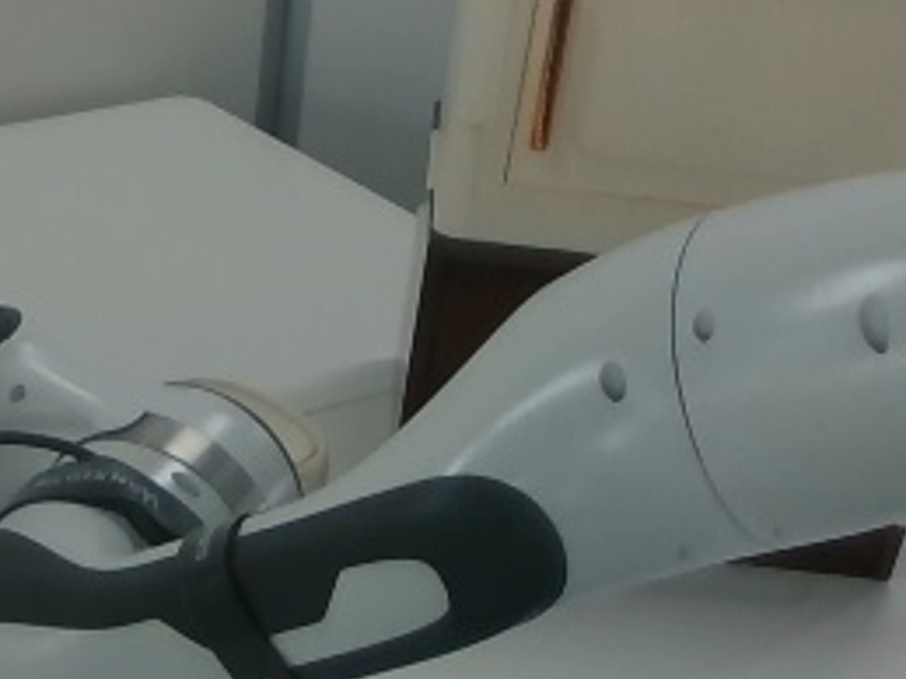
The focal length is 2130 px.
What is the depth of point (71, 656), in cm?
73.8
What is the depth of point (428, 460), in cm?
67.1
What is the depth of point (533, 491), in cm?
66.0
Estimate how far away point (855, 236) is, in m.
0.613
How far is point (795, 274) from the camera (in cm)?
61.8
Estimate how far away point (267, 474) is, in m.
0.823
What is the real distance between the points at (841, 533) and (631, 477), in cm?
6.7
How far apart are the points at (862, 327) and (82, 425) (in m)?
0.320
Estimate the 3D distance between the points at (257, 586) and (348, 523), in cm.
4.1
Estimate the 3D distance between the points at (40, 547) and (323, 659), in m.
0.118
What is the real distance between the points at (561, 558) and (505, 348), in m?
0.071
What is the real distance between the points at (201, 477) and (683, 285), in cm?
22.1
